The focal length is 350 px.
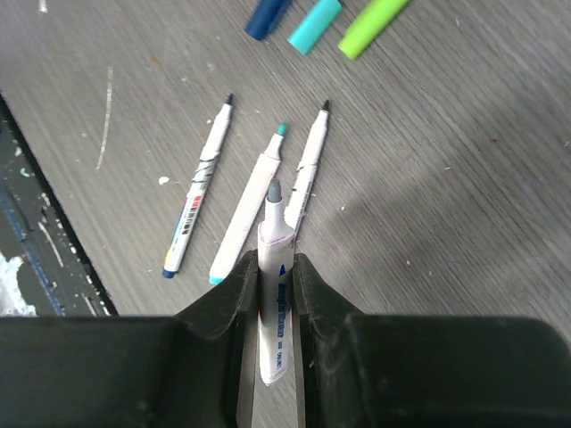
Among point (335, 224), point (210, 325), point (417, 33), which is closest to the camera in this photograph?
point (210, 325)

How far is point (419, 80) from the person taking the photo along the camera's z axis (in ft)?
0.553

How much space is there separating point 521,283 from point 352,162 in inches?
3.87

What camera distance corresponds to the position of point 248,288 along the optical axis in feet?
0.330

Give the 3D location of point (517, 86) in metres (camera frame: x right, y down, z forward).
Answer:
(0.104, -0.058, 0.151)

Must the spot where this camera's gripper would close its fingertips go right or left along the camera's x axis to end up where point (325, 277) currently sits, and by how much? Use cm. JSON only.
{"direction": "right", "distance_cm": 2.8}

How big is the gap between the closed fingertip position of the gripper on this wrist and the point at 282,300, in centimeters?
2.4

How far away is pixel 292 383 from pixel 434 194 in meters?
0.146

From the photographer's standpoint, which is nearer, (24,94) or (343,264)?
(343,264)

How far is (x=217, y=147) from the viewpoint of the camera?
22.0 cm

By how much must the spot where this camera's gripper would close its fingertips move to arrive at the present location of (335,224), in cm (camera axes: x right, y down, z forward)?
(3.3, -1.4, 4.8)

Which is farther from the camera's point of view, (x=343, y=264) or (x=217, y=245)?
(x=217, y=245)

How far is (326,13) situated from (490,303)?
0.165 metres

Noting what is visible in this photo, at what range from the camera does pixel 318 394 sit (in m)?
0.061

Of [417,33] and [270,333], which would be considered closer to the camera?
[270,333]

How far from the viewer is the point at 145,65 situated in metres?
0.245

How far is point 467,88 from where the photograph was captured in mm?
160

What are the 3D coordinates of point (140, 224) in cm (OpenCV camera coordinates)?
(-10.8, 0.5, 26.8)

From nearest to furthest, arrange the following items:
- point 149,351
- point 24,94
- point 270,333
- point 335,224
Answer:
1. point 149,351
2. point 270,333
3. point 335,224
4. point 24,94

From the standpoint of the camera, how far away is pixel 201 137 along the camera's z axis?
0.232 meters

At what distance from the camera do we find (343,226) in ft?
0.641

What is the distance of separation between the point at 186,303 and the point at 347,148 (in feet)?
0.526

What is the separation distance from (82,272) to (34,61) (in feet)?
0.622

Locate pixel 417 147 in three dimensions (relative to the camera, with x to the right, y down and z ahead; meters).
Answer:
(0.068, -0.035, 0.173)

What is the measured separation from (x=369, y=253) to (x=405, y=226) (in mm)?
24

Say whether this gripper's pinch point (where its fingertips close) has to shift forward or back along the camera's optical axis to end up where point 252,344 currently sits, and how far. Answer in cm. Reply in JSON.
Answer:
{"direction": "back", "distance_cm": 5.2}

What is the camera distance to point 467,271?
0.170 m
